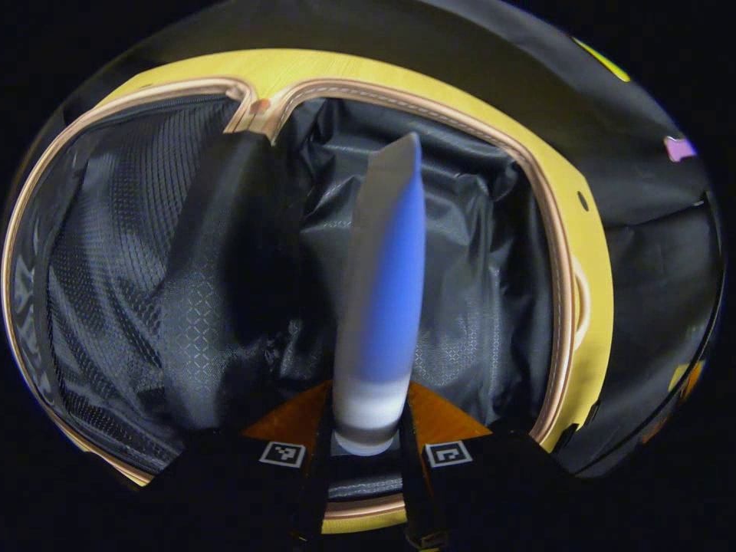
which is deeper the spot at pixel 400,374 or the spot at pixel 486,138 The spot at pixel 486,138.
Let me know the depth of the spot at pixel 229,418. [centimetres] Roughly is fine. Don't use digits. Eight centimetres.
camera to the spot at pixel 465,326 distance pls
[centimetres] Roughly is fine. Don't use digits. Eighteen centimetres.
